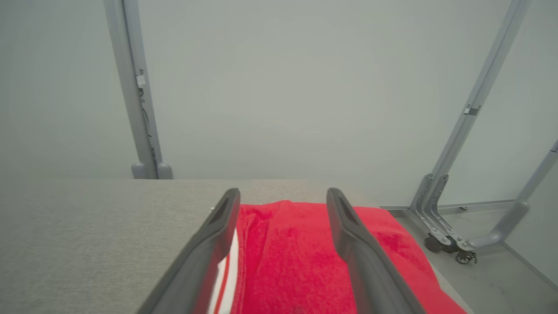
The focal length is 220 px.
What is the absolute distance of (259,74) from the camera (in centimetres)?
58.2

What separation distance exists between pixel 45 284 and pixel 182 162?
1.684 ft

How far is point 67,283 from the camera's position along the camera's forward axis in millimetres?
190

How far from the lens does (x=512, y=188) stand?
2.954ft

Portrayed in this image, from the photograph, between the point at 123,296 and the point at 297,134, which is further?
the point at 297,134

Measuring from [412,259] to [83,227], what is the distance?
0.37 m

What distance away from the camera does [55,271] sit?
0.650ft

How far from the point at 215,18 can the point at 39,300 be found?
590 millimetres

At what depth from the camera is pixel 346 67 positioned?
606 millimetres

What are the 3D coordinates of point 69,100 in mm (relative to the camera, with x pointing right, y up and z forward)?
(-543, 192, 542)

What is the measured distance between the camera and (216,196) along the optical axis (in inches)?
13.68

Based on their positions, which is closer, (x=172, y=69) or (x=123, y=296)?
(x=123, y=296)

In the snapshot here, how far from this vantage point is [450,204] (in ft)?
2.90

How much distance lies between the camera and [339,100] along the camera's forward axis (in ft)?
2.13

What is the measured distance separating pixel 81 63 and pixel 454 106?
110.3 cm

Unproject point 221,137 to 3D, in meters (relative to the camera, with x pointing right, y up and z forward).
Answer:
(-0.170, 0.113, 0.652)

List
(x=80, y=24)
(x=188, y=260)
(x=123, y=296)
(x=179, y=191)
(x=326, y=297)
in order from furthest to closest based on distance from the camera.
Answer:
(x=80, y=24), (x=179, y=191), (x=123, y=296), (x=326, y=297), (x=188, y=260)
